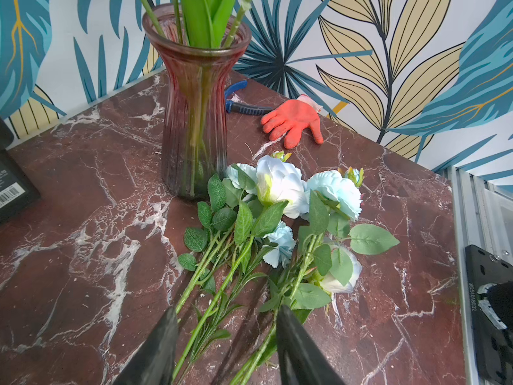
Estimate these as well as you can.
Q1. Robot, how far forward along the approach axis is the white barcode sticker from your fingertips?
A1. 16.6cm

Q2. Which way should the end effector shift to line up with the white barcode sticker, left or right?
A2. Left

